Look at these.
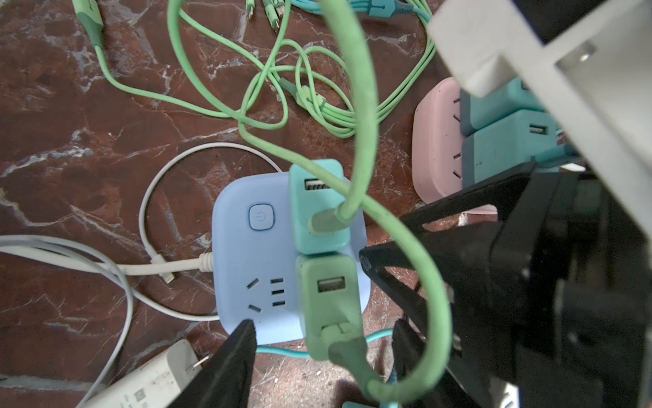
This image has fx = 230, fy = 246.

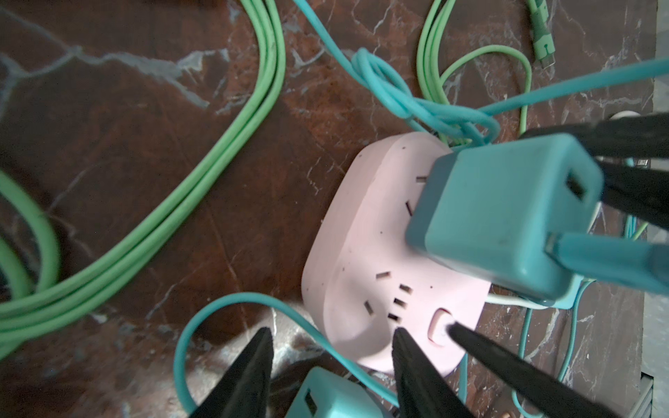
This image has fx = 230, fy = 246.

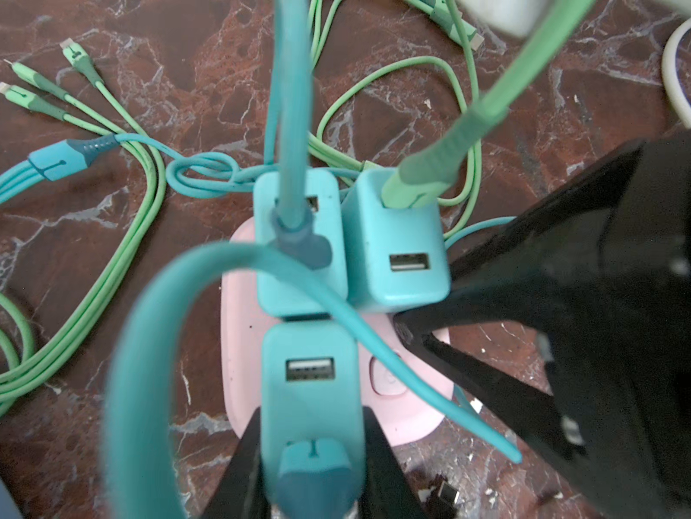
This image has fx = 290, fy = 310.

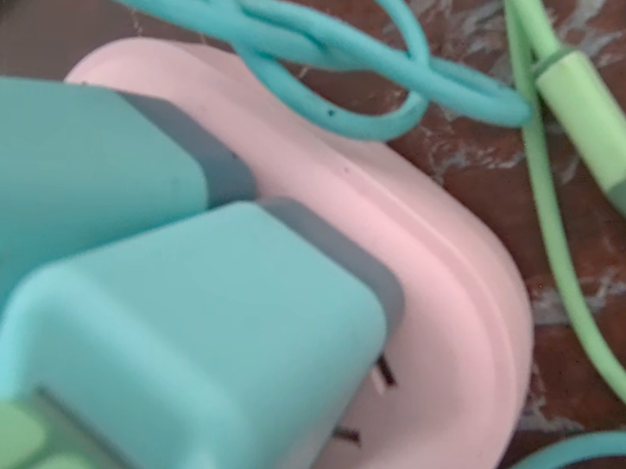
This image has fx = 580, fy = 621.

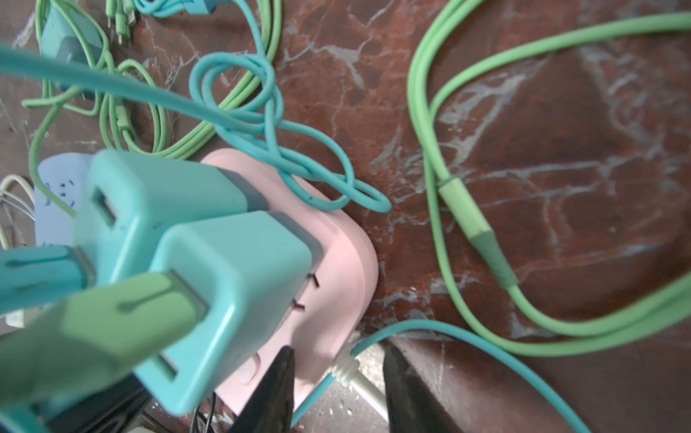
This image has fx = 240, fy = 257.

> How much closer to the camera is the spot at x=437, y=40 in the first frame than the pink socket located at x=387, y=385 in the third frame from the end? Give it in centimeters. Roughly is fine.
4cm
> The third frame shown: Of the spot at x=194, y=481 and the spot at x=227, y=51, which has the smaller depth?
the spot at x=194, y=481
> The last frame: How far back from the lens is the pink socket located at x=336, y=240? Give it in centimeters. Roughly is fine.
approx. 9cm
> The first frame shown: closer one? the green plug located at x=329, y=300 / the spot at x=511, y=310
the spot at x=511, y=310
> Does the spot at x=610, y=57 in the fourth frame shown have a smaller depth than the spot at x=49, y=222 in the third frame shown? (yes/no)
yes
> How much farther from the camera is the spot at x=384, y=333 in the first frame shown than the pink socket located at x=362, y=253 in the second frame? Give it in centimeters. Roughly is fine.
8cm
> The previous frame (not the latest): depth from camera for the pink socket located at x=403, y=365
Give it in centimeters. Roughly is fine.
approx. 9cm
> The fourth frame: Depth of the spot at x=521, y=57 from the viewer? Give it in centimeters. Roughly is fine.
approx. 10cm
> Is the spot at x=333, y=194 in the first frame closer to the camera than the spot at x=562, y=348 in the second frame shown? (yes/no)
yes
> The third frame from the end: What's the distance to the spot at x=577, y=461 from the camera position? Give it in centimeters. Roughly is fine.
approx. 7cm
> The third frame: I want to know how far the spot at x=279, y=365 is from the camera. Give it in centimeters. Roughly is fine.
approx. 7cm
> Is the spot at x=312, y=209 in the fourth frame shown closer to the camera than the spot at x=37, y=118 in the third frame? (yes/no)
yes
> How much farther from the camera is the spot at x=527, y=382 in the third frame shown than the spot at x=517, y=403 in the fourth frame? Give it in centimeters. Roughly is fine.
8cm
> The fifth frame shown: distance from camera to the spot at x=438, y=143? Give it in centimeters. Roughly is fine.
approx. 10cm
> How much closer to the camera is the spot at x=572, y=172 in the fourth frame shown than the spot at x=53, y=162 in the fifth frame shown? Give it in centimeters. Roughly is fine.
8cm
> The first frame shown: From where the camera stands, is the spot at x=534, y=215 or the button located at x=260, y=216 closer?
the spot at x=534, y=215
